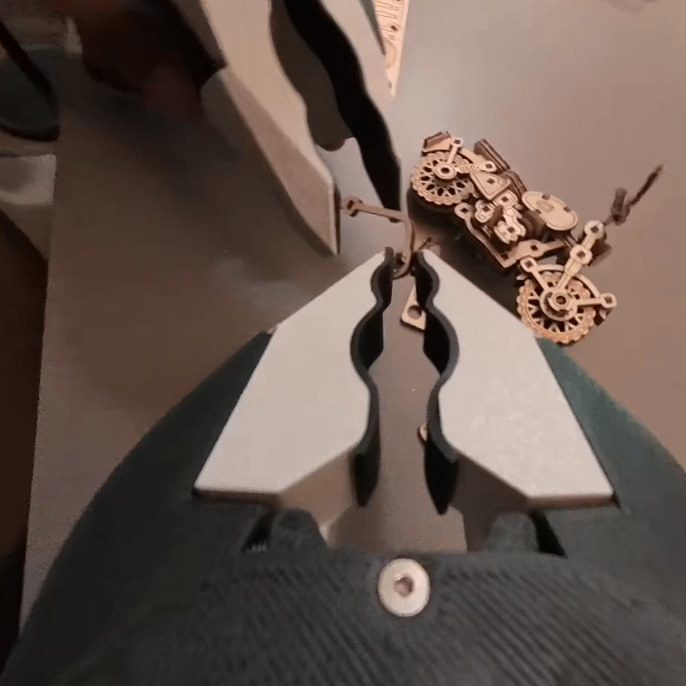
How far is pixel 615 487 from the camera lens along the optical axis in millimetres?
62

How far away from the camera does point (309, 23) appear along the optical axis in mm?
146

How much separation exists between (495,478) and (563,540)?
0.039 feet

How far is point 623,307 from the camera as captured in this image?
0.214m

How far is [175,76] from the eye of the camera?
0.150 m

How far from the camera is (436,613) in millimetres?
51

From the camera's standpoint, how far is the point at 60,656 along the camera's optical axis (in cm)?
5.8

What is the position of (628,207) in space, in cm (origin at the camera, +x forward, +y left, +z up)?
(16.3, -12.4, 6.0)

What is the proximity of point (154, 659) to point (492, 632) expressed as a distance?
35 mm

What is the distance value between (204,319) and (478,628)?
0.565 ft

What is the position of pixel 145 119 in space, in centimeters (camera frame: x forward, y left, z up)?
(21.7, 9.5, 11.3)

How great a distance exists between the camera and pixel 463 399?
0.078 metres

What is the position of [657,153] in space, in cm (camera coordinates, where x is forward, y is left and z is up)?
(23.8, -20.6, 12.5)

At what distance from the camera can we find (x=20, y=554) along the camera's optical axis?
18.6 centimetres

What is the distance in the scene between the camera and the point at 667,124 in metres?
0.245
